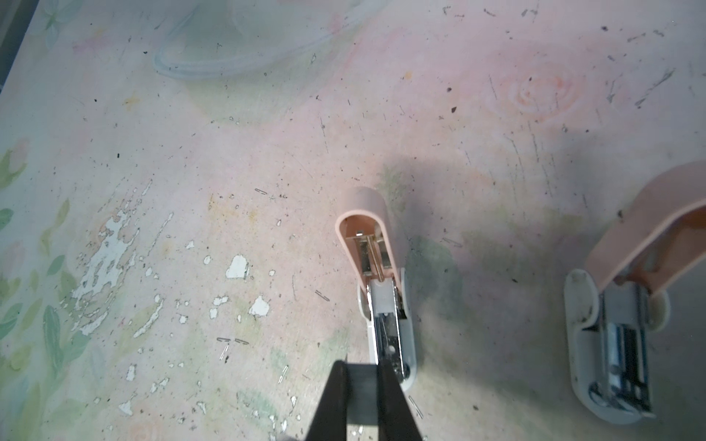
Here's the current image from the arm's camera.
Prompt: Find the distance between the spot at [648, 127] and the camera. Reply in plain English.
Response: Measured from the camera, the spot at [648, 127] is 14.0 cm away.

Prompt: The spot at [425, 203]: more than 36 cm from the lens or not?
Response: No

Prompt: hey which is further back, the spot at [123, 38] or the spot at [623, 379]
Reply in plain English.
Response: Measured from the camera, the farther of the spot at [123, 38] and the spot at [623, 379] is the spot at [123, 38].

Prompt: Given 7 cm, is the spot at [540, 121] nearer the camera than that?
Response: No

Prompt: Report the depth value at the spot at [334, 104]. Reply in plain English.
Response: In camera coordinates, the spot at [334, 104] has a depth of 19.8 cm.

